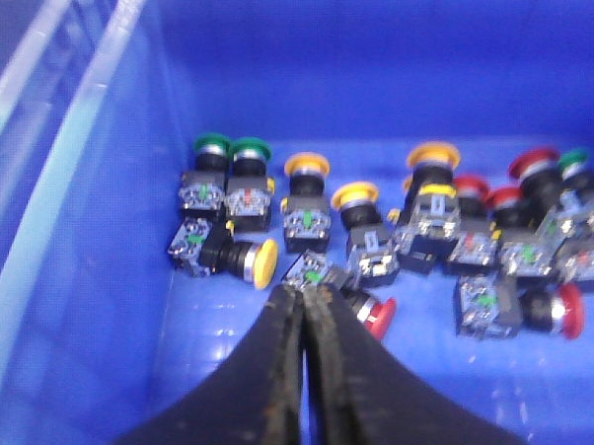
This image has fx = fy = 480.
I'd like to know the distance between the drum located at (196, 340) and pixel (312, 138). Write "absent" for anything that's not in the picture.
absent
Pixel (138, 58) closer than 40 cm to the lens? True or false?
true
